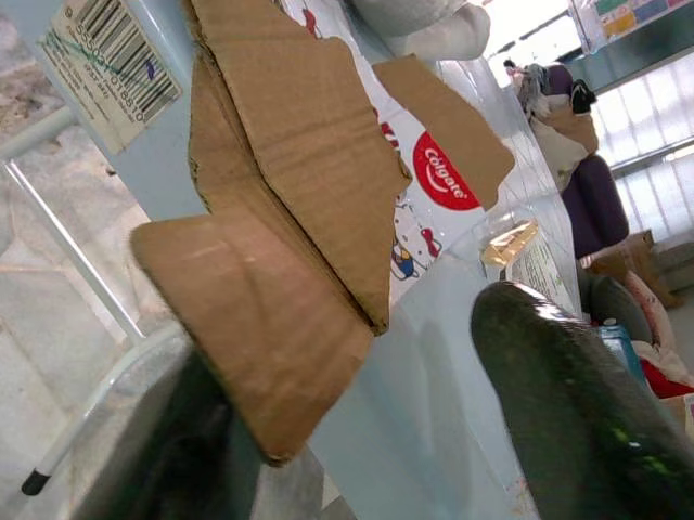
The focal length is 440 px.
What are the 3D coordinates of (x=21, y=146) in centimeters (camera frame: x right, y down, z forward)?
(-46.1, -15.7, 62.4)

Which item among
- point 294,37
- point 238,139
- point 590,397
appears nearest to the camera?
point 590,397

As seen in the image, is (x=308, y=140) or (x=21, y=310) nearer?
(x=308, y=140)

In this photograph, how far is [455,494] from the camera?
0.437 feet

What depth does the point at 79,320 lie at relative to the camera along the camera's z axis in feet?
2.476

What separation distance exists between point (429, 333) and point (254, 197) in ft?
0.287

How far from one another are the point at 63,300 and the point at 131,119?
0.758 meters

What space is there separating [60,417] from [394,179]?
30.60 inches

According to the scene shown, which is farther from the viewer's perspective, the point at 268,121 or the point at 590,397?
the point at 268,121

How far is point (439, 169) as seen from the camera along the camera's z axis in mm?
167

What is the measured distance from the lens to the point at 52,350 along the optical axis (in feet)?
2.351

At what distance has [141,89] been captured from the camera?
11.7 centimetres

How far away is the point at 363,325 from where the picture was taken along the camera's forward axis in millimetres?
94

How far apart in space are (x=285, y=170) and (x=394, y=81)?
0.101 metres

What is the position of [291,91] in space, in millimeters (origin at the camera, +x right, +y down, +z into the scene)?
(-15, -45, 120)

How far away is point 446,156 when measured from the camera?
0.567ft

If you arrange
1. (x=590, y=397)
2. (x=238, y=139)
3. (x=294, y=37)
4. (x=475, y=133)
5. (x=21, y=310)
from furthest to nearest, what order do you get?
1. (x=21, y=310)
2. (x=475, y=133)
3. (x=294, y=37)
4. (x=238, y=139)
5. (x=590, y=397)

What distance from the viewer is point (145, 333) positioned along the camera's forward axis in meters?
0.809

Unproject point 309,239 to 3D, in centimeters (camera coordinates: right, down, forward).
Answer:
(-0.9, -0.4, 10.1)

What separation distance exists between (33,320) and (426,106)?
76.8 centimetres

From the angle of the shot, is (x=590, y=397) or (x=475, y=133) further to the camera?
(x=475, y=133)

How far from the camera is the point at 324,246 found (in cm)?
10.0

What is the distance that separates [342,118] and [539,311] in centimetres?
8.4
